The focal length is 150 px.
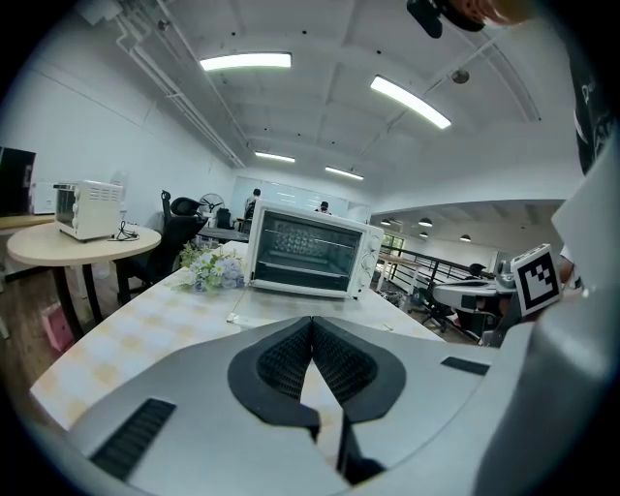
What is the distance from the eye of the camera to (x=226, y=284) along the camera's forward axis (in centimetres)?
39.7

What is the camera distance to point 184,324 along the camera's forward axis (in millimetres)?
219

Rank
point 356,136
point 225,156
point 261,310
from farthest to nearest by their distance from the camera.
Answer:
point 225,156 > point 356,136 > point 261,310

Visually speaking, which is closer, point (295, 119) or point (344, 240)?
point (344, 240)

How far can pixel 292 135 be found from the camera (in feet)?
13.517

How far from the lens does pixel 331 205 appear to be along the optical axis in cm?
547.0

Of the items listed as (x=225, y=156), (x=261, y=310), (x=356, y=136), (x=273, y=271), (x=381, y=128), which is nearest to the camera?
(x=261, y=310)

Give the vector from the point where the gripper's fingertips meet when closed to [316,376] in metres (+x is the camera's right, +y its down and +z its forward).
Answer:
(0.000, 0.163, 0.087)

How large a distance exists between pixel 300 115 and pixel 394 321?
4695 mm

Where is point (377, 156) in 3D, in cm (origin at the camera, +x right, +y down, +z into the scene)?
(225.0, -308.2, 427.4)

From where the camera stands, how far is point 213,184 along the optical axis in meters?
3.999

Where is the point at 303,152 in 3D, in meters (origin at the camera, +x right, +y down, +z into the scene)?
(-0.276, -3.474, 4.839)

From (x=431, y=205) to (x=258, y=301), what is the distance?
462.4 centimetres

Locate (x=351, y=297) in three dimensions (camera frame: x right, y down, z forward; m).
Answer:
(0.158, 0.203, 0.550)

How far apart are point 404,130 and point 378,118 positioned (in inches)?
29.56

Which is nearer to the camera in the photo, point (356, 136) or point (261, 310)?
point (261, 310)

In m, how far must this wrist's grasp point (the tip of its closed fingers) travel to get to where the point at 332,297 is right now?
0.439

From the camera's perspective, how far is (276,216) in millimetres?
413

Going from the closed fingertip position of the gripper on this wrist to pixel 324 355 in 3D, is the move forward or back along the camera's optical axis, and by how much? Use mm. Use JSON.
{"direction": "back", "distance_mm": 22}

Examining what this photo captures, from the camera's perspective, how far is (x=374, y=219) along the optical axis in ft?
18.571

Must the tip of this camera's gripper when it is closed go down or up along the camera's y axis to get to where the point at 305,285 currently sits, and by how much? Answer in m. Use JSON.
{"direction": "down", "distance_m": 0.072}

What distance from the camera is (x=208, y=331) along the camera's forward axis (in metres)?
0.229

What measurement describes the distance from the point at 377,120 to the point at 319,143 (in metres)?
2.112

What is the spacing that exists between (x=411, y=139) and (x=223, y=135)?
202.53 inches

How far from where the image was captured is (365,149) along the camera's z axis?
13.546 ft

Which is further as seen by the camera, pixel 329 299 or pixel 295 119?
pixel 295 119

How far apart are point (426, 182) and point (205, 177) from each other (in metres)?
6.411
